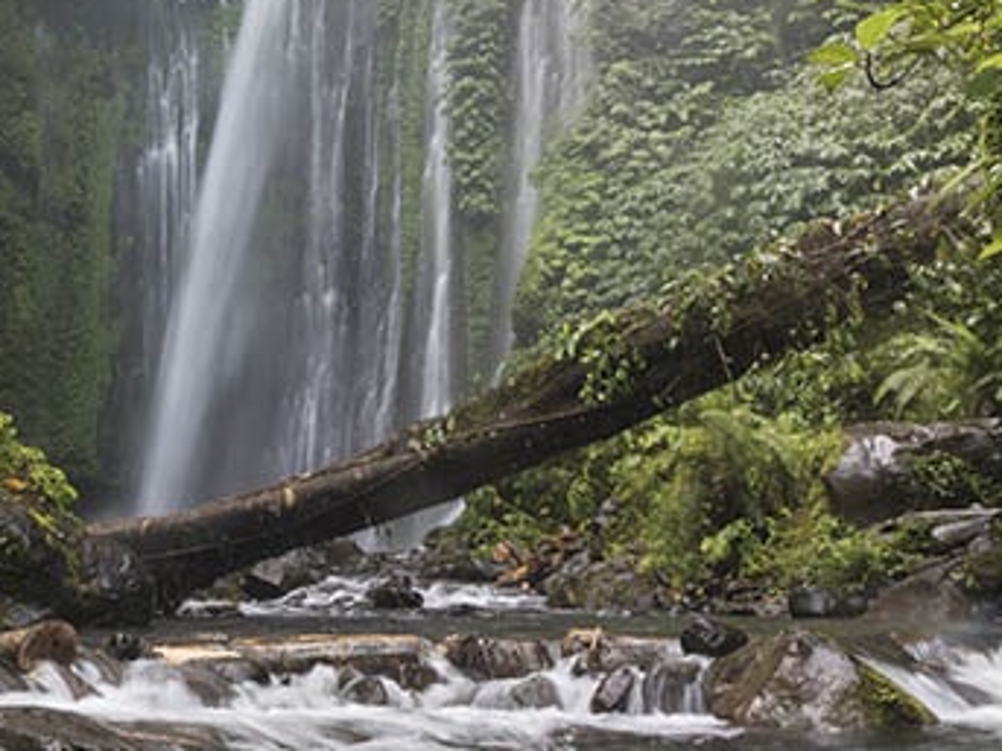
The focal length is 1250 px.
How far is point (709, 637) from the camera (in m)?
6.738
